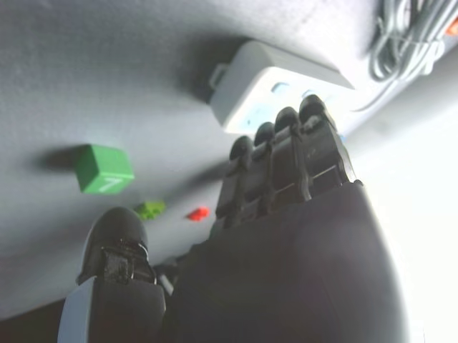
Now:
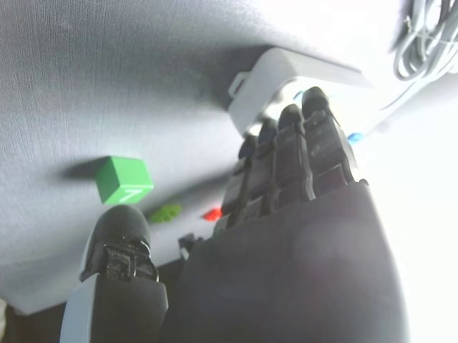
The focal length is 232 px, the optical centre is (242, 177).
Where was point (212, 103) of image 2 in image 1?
[193, 95]
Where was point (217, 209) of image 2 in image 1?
[203, 209]
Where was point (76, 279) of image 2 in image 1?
[55, 282]
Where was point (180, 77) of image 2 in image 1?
[160, 65]
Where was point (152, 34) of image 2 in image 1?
[131, 19]
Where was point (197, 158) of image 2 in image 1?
[180, 152]
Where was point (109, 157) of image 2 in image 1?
[89, 145]
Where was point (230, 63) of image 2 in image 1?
[209, 53]
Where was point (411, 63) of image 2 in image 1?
[385, 65]
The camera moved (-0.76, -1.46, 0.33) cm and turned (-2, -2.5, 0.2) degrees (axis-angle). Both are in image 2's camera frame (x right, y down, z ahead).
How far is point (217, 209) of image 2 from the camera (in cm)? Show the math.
In image 1: (203, 209)
Lens distortion: small
Corrected for the turn = (203, 209) rotated by (2, 2.5, -0.2) degrees = (214, 201)
Disparity in y = 201 - 209 = -8 px, too small to triangulate
Depth by eye ≈ 41.9 cm
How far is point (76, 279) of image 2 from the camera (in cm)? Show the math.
In image 1: (55, 282)
Lens distortion: small
Corrected for the turn = (55, 282) rotated by (2, 2.5, -0.2) degrees = (74, 270)
Disparity in y = 270 - 279 = -9 px, too small to triangulate
Depth by eye ≈ 39.3 cm
